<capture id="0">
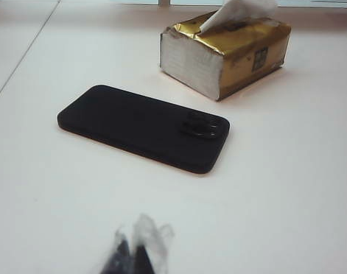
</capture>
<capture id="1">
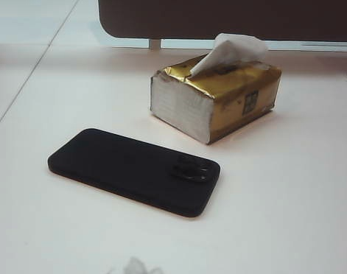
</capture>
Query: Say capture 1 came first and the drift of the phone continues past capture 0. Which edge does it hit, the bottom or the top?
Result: The top
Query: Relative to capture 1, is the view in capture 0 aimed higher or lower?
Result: Lower
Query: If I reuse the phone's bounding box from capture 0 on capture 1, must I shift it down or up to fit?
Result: Down
